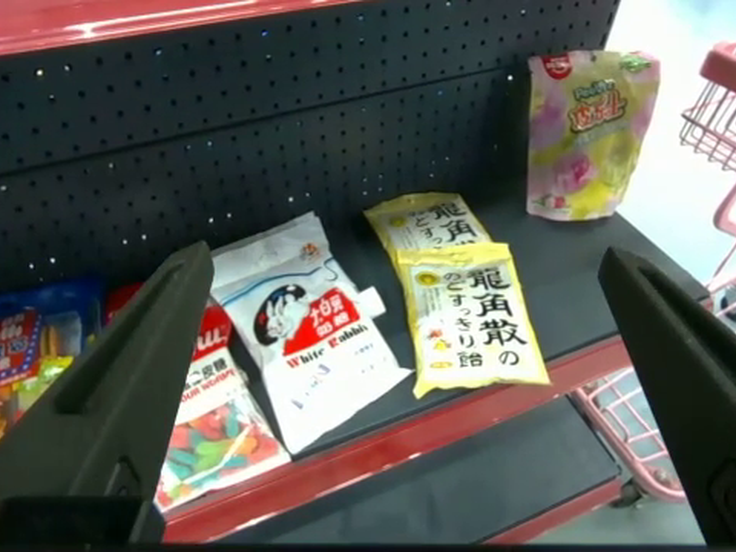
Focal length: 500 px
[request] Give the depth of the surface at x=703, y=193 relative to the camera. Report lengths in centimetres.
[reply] Roughly 158.9 centimetres from the viewpoint.
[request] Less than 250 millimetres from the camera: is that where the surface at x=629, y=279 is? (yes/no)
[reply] Yes.
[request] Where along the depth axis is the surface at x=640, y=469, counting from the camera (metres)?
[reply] Estimated at 0.795 metres.
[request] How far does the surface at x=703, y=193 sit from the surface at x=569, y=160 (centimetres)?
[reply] Approximately 128.1 centimetres.
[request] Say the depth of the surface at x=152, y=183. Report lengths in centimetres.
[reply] Roughly 53.0 centimetres from the viewpoint.
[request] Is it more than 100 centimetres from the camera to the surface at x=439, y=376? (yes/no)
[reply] No.
